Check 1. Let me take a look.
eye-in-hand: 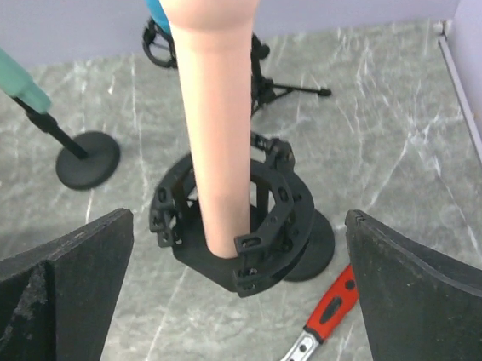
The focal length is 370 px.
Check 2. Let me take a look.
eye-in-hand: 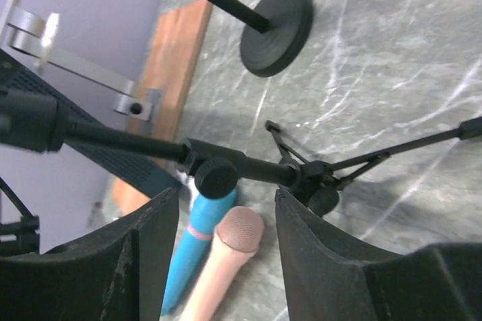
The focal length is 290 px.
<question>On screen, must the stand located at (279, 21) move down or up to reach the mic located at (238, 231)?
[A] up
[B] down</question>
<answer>[B]</answer>
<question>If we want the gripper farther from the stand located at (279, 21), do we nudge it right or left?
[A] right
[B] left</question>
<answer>[B]</answer>
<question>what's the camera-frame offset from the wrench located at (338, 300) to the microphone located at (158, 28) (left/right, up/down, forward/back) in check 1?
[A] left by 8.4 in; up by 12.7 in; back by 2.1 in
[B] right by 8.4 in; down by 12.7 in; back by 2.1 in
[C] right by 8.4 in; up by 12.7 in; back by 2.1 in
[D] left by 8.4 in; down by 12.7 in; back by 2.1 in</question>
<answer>[A]</answer>
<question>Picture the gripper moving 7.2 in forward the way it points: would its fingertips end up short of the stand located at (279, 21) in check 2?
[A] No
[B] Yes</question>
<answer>[B]</answer>
